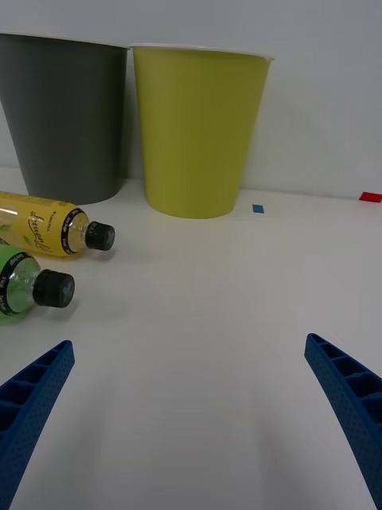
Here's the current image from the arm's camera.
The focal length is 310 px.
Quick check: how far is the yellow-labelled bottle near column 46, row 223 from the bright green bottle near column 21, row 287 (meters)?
0.102 m

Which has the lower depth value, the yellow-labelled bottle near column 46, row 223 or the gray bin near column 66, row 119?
The yellow-labelled bottle

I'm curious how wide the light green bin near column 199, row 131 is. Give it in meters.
0.169 m

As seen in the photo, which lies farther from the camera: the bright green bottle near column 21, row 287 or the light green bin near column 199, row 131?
The light green bin

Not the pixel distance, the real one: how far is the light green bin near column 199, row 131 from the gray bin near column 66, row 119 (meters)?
0.186 m

